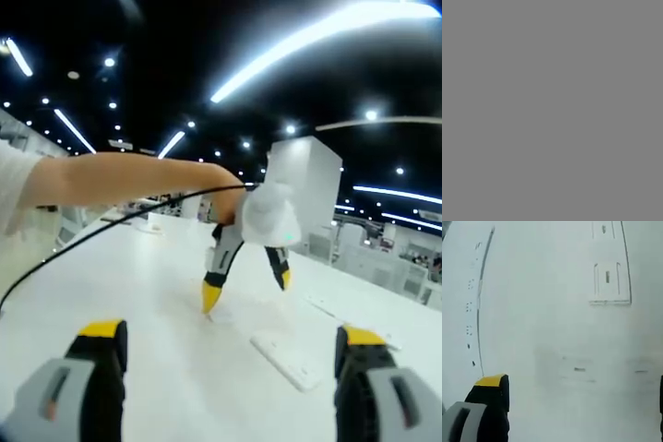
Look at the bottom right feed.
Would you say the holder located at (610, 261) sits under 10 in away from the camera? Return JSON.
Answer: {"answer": true}
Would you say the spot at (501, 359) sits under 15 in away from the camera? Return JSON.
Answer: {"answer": true}
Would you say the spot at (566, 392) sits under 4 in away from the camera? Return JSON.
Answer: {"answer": false}
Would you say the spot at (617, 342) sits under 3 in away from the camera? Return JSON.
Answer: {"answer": false}
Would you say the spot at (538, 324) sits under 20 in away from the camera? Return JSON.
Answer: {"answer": true}
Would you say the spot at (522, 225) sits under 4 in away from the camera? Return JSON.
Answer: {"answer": false}
